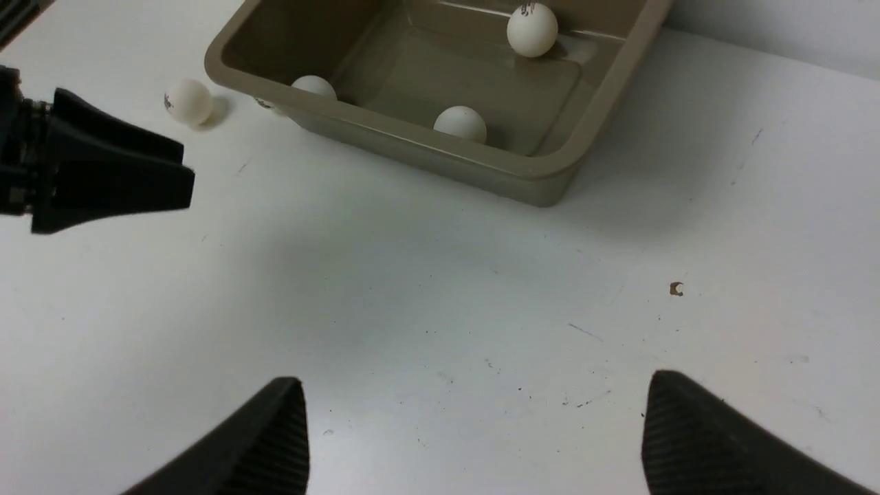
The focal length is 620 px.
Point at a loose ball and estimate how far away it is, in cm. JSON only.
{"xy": [188, 101], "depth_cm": 55.0}
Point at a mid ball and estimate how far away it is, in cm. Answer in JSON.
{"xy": [460, 124], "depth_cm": 44.7}
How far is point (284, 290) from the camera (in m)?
0.468
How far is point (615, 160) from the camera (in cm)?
46.0
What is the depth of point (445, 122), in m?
0.449
